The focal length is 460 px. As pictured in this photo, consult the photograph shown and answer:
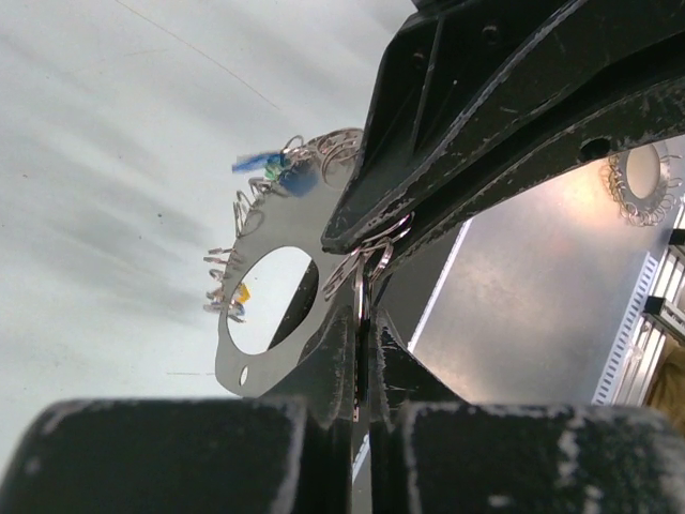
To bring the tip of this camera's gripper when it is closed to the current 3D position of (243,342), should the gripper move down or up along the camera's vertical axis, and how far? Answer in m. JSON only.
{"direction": "down", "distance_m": 0.061}

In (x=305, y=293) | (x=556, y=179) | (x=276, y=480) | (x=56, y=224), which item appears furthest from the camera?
(x=556, y=179)

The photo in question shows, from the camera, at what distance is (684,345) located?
74.8 centimetres

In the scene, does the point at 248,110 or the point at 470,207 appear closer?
the point at 470,207

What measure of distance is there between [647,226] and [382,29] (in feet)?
1.711

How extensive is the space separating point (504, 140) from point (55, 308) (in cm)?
37.3

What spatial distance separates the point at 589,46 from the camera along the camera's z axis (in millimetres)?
107

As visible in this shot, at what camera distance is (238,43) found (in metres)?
0.418

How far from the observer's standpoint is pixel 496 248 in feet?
1.842

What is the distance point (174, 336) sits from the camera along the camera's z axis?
0.413 metres

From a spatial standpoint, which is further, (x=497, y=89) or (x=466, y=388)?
(x=466, y=388)

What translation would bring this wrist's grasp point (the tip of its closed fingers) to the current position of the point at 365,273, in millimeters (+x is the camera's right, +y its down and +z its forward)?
(0, -14, -8)

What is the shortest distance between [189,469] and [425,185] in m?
0.113

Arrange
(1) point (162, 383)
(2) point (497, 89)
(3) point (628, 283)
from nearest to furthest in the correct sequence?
(2) point (497, 89), (1) point (162, 383), (3) point (628, 283)

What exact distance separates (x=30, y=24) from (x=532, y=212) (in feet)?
1.784

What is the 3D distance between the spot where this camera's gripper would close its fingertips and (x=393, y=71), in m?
0.085

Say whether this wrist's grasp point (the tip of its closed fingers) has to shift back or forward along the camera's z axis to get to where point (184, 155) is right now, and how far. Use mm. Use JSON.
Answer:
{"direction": "forward", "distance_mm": 256}

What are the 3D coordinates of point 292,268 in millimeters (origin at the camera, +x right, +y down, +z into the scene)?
(-48, 11, 455)

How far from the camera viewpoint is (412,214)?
0.141 m

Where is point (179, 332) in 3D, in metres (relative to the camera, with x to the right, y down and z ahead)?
(-0.143, 0.067, 0.414)

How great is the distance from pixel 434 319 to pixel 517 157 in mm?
414

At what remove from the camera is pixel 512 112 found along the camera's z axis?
121 mm

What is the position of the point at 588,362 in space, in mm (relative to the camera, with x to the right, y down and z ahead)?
(362, 156, 656)

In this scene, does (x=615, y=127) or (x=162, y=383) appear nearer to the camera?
(x=615, y=127)

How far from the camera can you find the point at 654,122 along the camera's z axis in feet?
0.392

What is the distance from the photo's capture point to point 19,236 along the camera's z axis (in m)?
0.360

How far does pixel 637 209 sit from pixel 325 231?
0.695 meters
